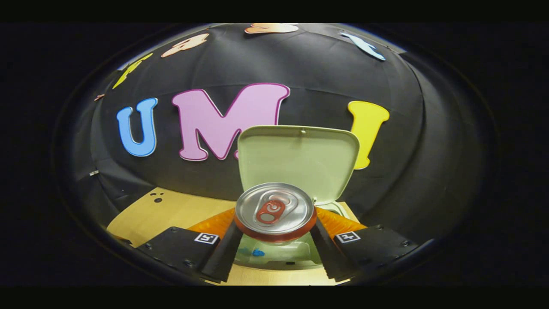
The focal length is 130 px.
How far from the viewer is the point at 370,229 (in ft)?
0.21

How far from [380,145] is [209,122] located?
594 millimetres

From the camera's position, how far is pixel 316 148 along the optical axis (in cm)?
19.9

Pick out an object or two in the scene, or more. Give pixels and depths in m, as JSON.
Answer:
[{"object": "can", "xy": [274, 211], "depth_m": 0.104}]

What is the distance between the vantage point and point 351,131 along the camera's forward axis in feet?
1.10

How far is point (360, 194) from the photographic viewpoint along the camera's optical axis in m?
0.51

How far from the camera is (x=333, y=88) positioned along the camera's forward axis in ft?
0.87

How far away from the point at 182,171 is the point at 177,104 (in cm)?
32.8

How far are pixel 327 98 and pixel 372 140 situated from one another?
23.0 cm

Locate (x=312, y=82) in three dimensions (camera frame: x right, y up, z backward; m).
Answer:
(0.099, 0.247, -0.262)

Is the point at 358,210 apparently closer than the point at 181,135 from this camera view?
No

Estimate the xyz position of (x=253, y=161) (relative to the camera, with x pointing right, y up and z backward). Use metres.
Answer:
(-0.035, 0.007, -0.213)

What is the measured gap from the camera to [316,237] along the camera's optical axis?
0.09 metres

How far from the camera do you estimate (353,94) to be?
10.34 inches

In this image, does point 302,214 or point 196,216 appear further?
point 196,216

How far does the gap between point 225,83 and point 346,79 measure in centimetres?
34.4

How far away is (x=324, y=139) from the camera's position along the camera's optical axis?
19.0 cm
